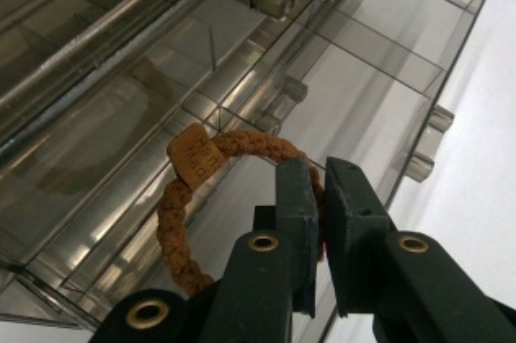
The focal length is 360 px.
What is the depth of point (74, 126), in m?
0.070
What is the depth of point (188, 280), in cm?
8.7
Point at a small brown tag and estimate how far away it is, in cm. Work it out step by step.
Location: (196, 155)
Endpoints: (177, 171), (210, 142)
Apparent span = √((210 - 177)² + (171 - 142)²) = 44 px
True span ≈ 1.1 cm
Depth = focal length · true span / apparent span = 360 · 1.1 / 44 = 9.0 cm
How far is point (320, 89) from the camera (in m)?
0.203
